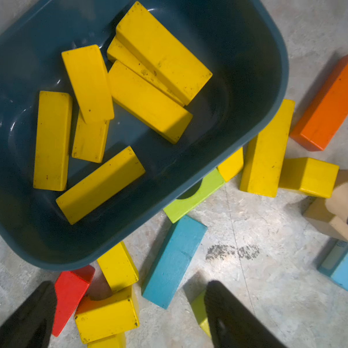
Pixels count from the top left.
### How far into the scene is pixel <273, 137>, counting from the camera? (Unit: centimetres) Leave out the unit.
21.6

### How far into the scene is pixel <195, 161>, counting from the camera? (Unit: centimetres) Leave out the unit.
17.1

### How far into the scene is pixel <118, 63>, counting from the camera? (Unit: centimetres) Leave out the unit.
17.9

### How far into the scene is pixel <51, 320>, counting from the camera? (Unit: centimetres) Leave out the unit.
7.8

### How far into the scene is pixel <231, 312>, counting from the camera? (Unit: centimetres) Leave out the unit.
7.9

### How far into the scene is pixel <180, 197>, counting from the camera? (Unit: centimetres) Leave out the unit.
18.7

